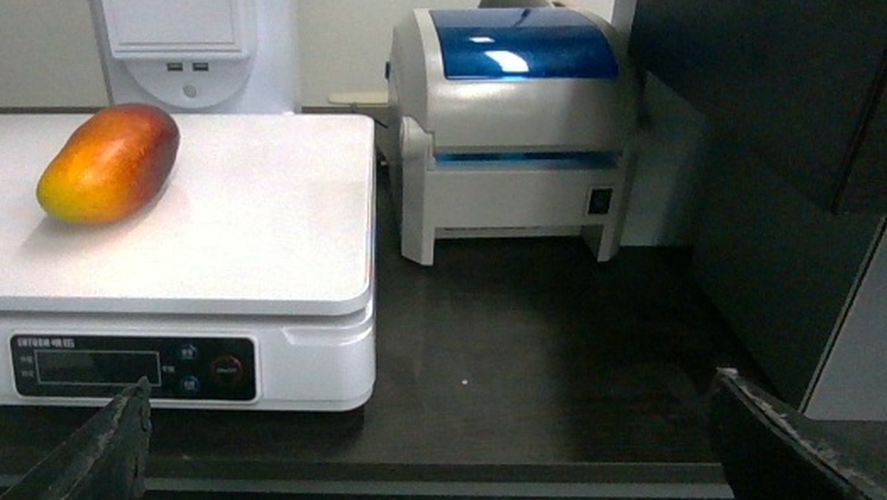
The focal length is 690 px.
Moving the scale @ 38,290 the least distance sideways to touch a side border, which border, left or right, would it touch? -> Left
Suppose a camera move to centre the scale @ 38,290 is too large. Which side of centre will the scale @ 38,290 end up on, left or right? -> Right
